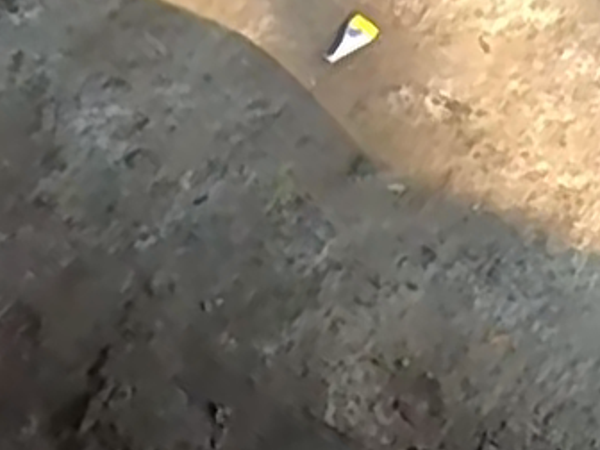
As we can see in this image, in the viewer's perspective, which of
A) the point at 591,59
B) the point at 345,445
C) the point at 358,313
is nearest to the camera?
the point at 345,445

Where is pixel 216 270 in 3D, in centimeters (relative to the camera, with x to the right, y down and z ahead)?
(-5.7, 3.2, 77.2)

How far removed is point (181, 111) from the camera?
886 mm

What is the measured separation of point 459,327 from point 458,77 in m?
0.226

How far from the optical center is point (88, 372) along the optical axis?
0.729m

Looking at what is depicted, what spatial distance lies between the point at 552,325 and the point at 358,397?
0.136 m

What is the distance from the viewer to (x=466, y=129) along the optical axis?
830 millimetres

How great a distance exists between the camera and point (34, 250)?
0.809 m

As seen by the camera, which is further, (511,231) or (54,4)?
(54,4)

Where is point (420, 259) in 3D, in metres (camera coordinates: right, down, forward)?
(0.083, 0.024, 0.760)

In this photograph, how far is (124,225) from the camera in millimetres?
806

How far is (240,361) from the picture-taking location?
71.5 centimetres

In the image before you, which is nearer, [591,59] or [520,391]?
[520,391]

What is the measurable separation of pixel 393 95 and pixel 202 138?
149mm

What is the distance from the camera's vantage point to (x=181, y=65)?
922 mm

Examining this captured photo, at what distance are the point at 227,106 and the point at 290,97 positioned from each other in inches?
1.93

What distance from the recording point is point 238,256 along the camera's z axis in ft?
2.551

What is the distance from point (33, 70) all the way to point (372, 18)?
0.281 meters

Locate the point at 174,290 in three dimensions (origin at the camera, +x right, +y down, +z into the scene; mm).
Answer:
(-86, 45, 767)

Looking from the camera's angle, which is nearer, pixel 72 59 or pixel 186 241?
pixel 186 241

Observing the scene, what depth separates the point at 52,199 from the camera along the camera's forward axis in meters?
0.841

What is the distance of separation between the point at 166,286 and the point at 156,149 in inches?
5.15

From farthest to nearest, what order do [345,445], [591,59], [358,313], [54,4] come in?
1. [54,4]
2. [591,59]
3. [358,313]
4. [345,445]
